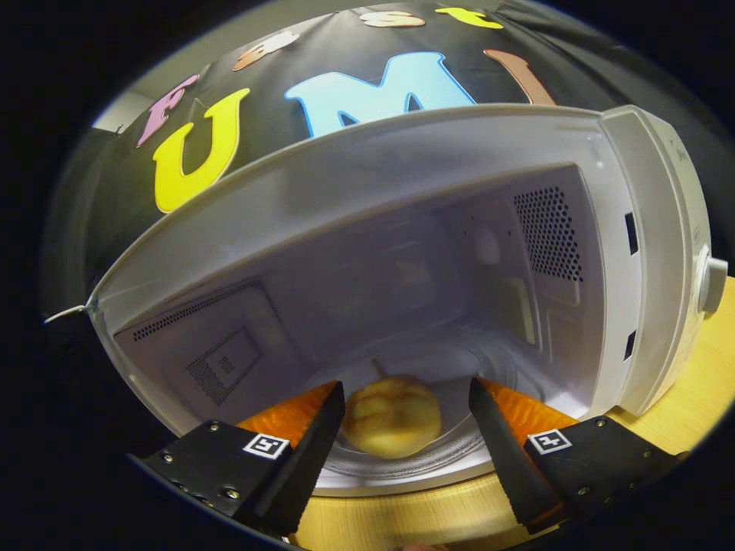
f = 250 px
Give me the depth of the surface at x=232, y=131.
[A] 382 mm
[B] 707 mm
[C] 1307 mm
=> A
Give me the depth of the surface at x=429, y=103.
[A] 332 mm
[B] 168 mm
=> A
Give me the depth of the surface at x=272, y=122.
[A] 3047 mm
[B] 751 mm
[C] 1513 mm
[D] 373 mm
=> D
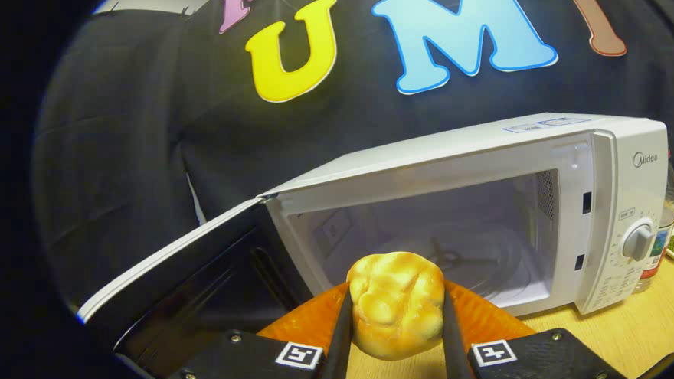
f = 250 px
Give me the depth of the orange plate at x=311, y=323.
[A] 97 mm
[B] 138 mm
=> A
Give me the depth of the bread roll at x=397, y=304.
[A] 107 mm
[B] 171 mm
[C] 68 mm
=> A
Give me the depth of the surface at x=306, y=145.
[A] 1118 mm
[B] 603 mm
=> B
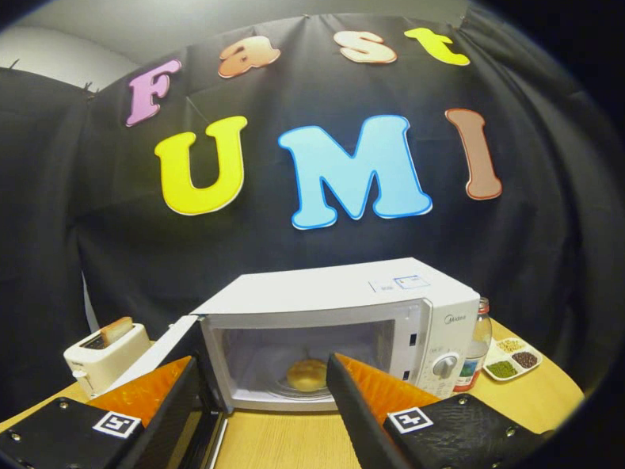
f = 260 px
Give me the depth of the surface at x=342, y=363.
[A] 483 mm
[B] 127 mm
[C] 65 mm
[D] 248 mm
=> B
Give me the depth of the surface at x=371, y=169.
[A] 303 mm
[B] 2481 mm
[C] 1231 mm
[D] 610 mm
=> D
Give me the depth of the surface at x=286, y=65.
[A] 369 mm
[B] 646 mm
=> B
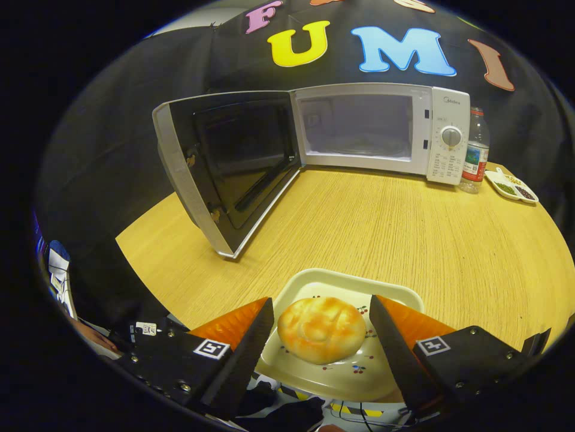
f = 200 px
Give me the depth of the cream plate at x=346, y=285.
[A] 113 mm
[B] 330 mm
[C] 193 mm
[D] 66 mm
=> C
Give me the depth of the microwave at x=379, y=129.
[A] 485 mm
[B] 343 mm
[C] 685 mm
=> B
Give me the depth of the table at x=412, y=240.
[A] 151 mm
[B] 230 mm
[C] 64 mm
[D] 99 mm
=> B
